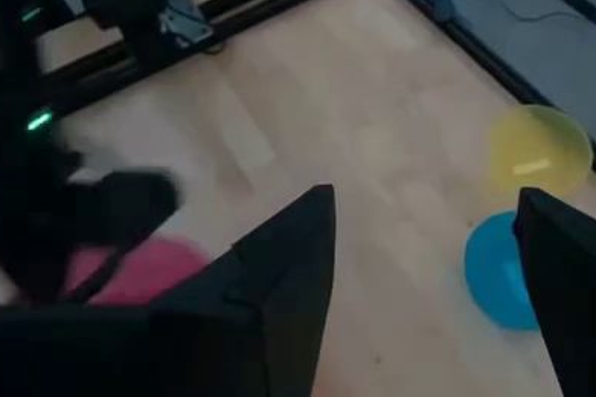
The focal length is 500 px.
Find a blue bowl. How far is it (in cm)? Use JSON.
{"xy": [493, 261], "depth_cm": 52.5}
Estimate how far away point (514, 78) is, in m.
0.652
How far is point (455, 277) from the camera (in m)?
0.519
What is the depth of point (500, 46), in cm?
168.9
